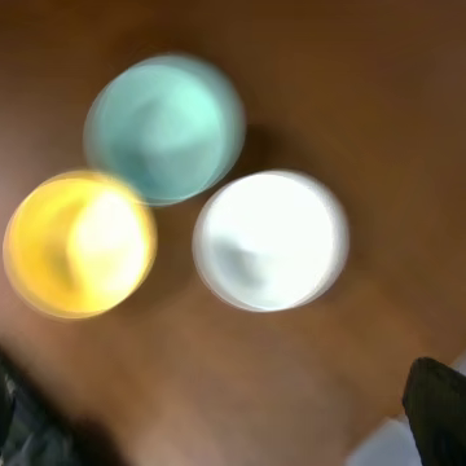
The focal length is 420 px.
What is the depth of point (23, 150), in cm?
40.8
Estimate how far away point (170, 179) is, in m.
0.41
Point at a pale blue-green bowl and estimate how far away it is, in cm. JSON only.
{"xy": [166, 122], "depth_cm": 41.0}
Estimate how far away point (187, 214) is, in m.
0.41
